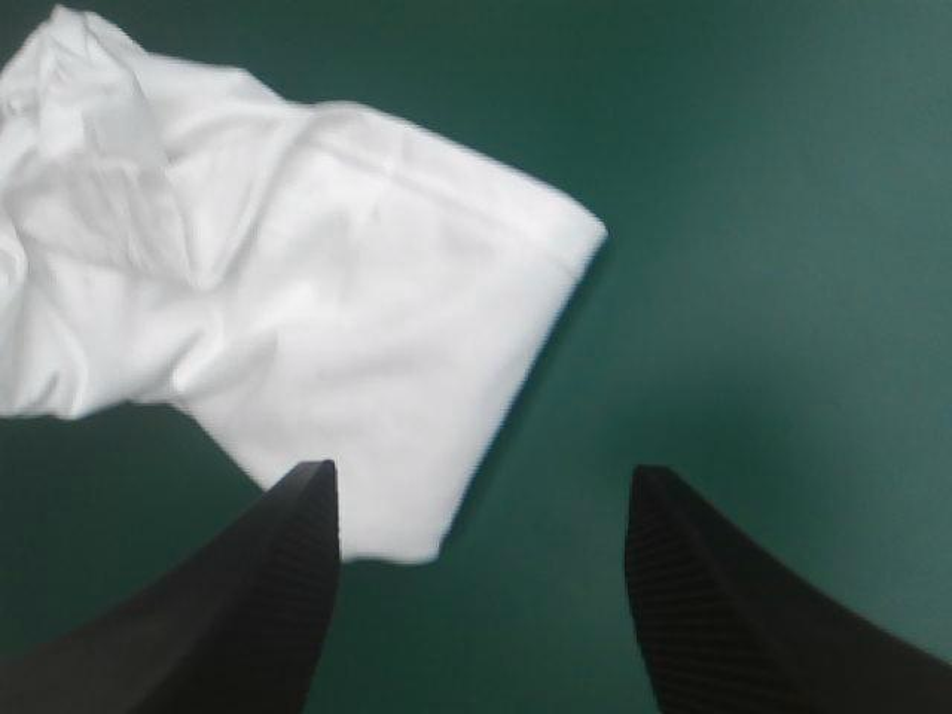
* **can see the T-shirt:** True
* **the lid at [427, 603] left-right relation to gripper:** Can't see any lid
